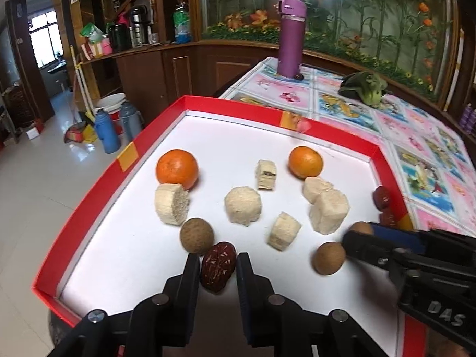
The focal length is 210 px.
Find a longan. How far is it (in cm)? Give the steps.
Location: (197, 236)
Opposite edges: (179, 236), (214, 236)
Size in the image = 214 − 179 = 35 px
Physical size ≈ 2.1 cm
Distance from the camera = focal length × physical size ÷ size in the image = 210 × 2.1 ÷ 35 = 12.6 cm
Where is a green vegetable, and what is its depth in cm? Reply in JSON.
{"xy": [364, 86], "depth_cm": 31.9}
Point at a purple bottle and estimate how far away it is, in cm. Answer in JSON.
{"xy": [291, 36], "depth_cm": 34.4}
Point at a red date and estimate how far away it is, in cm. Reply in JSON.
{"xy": [217, 268], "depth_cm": 11.5}
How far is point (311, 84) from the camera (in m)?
0.40
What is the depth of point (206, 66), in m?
1.17
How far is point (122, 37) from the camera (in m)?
1.02
